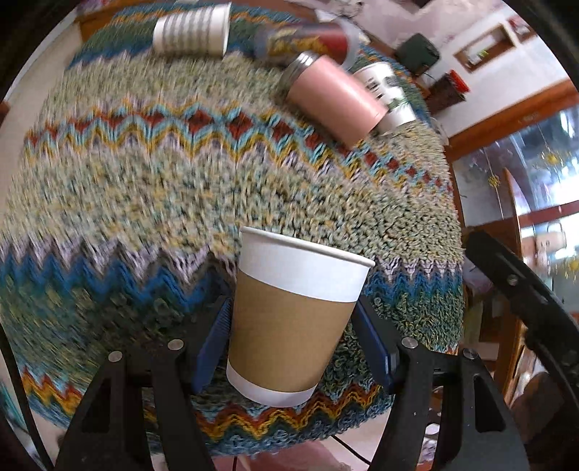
### How far apart, point to point, are the paper cup at (x=289, y=319) and the bench at (x=144, y=188)? Reply in plain English.
It's about 0.155m.

### If I'm looking through this camera, how far away is the bench at (x=144, y=188)? Reply in plain English.
The depth is 0.150m.

### Tell me how far it is between point (x=257, y=78) and point (x=191, y=138). Reply in plain English.
Approximately 0.113m.

### Can you tell how far the paper cup at (x=289, y=319) is from the camera? Reply in plain English.
Roughly 0.082m.

### what depth is point (x=246, y=245) at
Reply in plain English.
Estimated at 0.092m.

### Which is nearest the camera out of point (x=257, y=78) and point (x=320, y=322)? Reply in plain English.
point (x=320, y=322)

### Distance between point (x=246, y=245) and point (x=337, y=380) please
Reply in plain English.
About 0.178m apart.

### For this image, is point (x=191, y=138) less than 0.3m away from the camera? Return a boolean.
true

